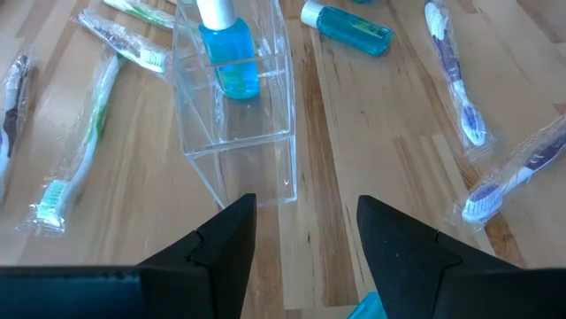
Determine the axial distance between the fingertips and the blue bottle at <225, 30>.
115 millimetres
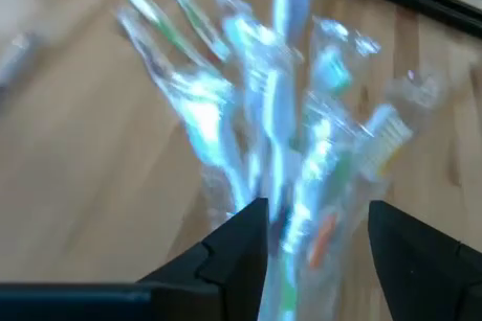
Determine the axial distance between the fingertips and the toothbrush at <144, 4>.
363 millimetres
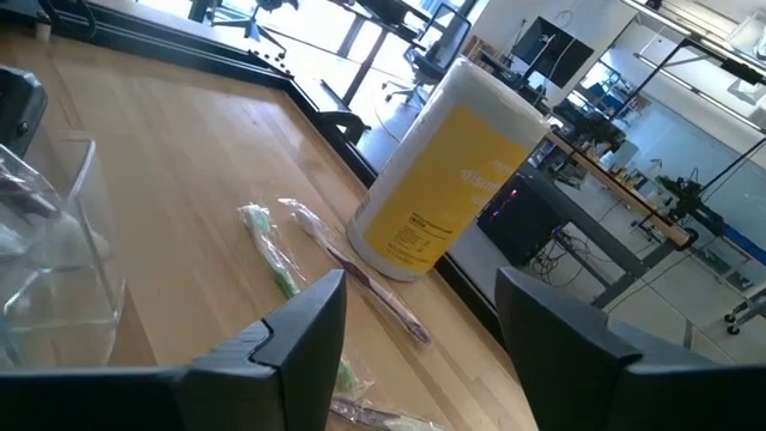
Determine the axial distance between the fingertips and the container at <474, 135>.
243 millimetres
